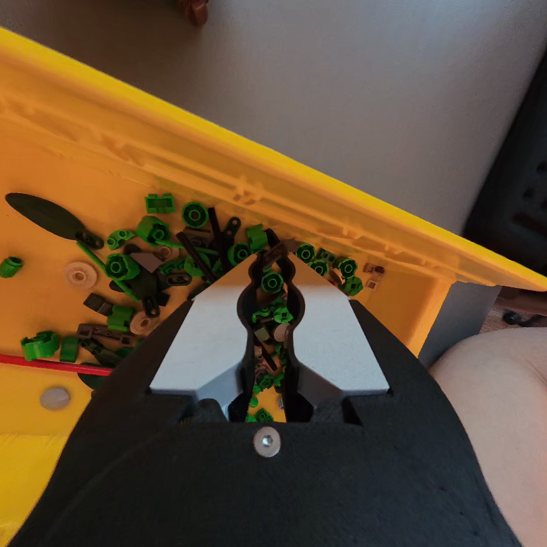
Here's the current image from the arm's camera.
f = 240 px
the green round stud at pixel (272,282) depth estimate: 0.17 meters
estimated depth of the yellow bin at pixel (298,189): 0.07 meters
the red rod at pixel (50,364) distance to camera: 0.14 meters
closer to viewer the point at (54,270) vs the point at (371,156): the point at (54,270)
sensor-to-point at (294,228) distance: 0.14 meters
